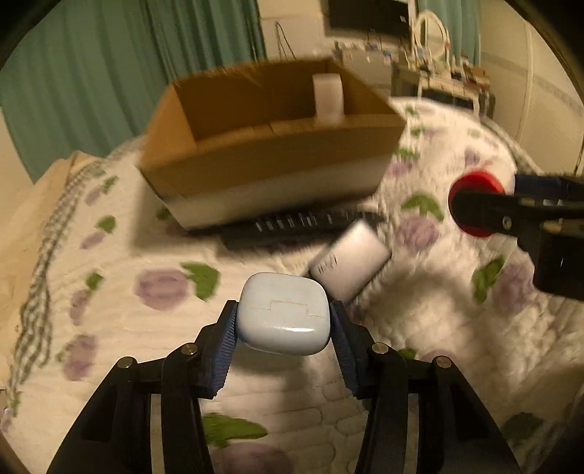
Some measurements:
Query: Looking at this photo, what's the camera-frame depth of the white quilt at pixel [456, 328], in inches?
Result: 4.9 in
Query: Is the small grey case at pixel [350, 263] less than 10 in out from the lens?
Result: yes
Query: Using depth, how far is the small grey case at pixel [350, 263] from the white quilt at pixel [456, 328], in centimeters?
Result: 10.2 cm
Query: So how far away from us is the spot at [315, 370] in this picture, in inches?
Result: 5.3 in
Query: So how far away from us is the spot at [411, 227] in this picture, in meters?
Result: 0.192 m
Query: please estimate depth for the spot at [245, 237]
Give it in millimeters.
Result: 188 mm
